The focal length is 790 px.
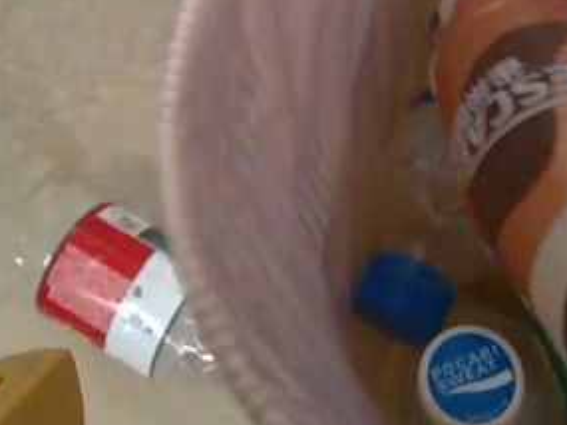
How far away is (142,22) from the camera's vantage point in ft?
1.656

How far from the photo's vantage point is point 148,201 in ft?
1.489

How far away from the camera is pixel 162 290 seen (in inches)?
14.30

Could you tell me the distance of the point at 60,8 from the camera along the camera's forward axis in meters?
0.519

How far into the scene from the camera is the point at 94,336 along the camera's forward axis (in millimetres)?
371

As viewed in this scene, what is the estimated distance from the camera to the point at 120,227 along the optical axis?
1.246ft

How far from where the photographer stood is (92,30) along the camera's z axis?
50.9cm

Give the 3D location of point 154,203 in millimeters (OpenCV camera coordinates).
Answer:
(-73, -6, 454)

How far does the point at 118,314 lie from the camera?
0.362m

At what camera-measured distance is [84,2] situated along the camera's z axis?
519mm
